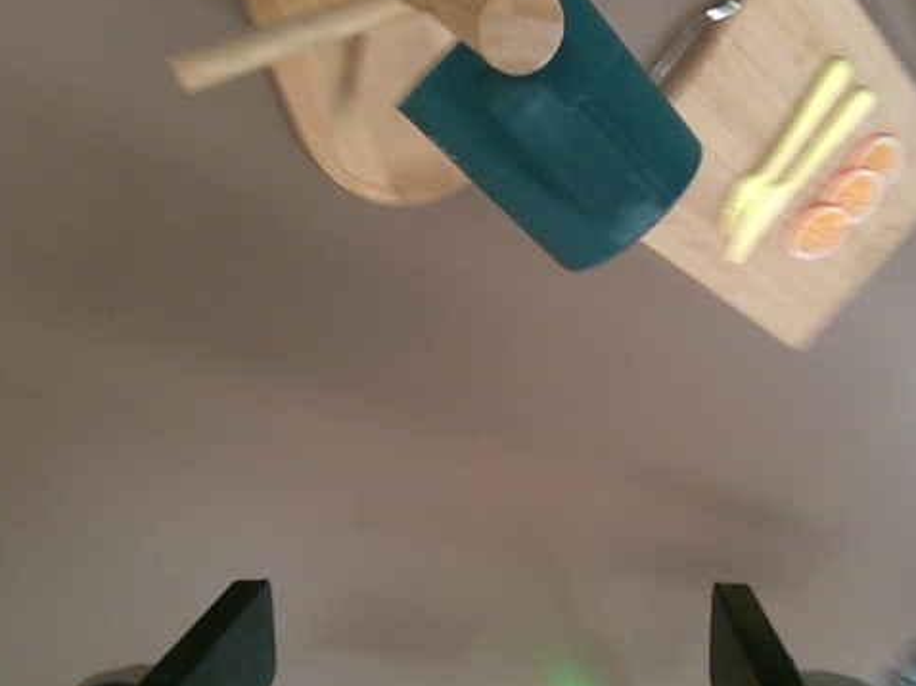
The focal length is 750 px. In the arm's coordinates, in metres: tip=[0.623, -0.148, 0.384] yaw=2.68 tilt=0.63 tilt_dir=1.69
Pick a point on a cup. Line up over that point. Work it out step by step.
Cup: pixel (564, 129)
Where the gripper would land: (283, 124)
Gap right in the picture ≈ 0.069 m
Gap up in the picture ≈ 0.067 m
Picture right, in the arm's axes = (cos(yaw), sin(yaw)) = (cos(2.68), sin(2.68)) = (-0.895, 0.445)
Picture up, in the arm's axes = (-sin(yaw), cos(yaw)) = (-0.445, -0.895)
Move = gap right · picture right + gap up · picture up = 0.069 · (-0.895, 0.445) + 0.067 · (-0.445, -0.895) = (-0.092, -0.029) m
Goal = tip + move = (0.623, -0.148) + (-0.092, -0.029) = (0.531, -0.177) m
Length of the move = √((-0.092)² + (-0.029)²) = 0.096 m
Lined up to begin with (within 0.02 m)? 0.096 ≥ 0.02, so no
